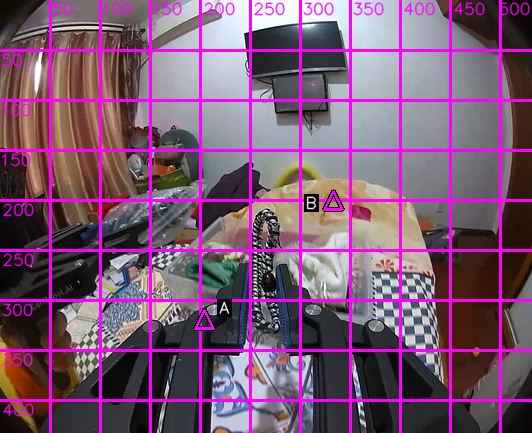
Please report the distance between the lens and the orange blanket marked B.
78.1 cm

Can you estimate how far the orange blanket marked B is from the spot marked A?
78.6 cm

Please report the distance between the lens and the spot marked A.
7.1 cm

